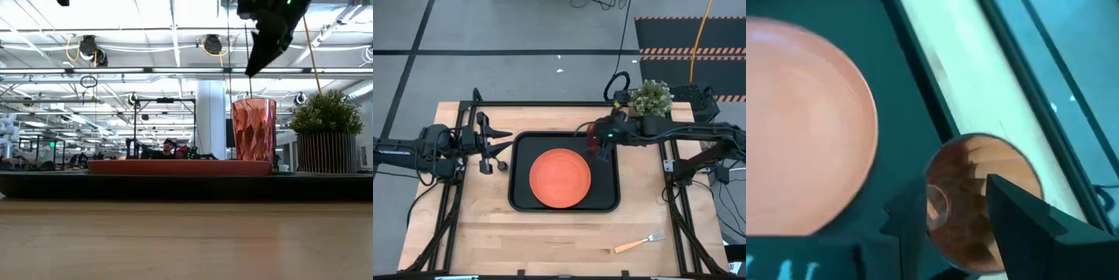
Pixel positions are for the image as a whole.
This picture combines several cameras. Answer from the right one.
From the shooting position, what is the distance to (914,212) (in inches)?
2.90

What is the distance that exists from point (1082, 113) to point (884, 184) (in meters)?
1.647

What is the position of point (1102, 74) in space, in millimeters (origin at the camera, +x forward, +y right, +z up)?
(1707, 1165, 451)

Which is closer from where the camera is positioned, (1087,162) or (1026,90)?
(1026,90)

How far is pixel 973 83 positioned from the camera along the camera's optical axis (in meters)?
0.366

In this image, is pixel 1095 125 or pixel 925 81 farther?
pixel 1095 125

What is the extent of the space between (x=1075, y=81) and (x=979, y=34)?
4.971 ft

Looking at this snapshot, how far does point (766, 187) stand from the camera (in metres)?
0.255

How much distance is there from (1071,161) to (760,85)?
40.8 cm

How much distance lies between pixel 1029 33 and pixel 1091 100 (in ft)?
1.952

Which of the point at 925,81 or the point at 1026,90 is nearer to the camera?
the point at 925,81

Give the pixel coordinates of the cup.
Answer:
[980,195]

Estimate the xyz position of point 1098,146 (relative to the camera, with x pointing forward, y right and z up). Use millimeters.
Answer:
(1530, 1026, -41)

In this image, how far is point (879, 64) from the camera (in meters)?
0.333

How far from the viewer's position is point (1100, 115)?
62.73 inches

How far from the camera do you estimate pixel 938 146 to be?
0.321m

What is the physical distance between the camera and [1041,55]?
163.6 cm

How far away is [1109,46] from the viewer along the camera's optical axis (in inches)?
71.36
